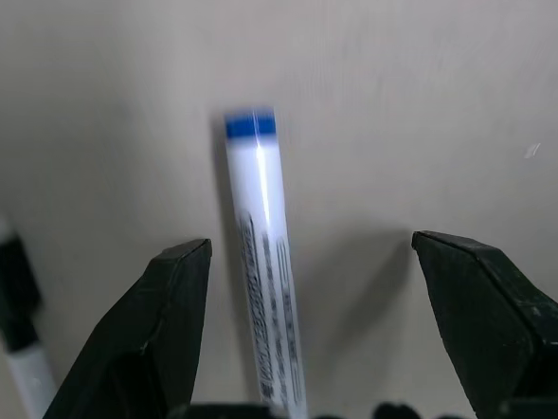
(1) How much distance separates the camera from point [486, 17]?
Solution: Roughly 9.9 cm from the viewpoint.
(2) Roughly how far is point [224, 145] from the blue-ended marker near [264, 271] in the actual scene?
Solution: Just about 3.6 cm.
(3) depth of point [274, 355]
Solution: About 10.3 cm.
